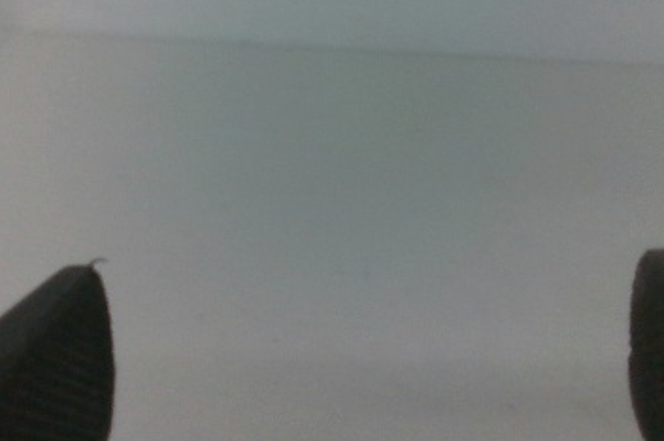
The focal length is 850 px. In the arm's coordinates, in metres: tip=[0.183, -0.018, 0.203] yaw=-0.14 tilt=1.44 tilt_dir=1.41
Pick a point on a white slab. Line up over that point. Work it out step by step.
White slab: pixel (372, 221)
Where the gripper would land: below the image
Gap right in the image ≈ 0.032 m
Gap up in the image ≈ 0.276 m
Image right, in the arm's axes = (cos(yaw), sin(yaw)) = (cos(-0.14), sin(-0.14)) = (0.990, -0.140)
Image up, in the arm's axes = (-sin(yaw), cos(yaw)) = (0.140, 0.990)
Move = gap right × image right + gap up × image up = 0.032 × (0.990, -0.140) + 0.276 × (0.140, 0.990) = (0.070, 0.269) m
New position = tip + move = (0.183, -0.018) + (0.070, 0.269) = (0.253, 0.251) m
Length of the move = √(0.070² + 0.269²) = 0.278 m
Lined up to begin with (within 0.02 m)? 0.278 ≥ 0.02, so no
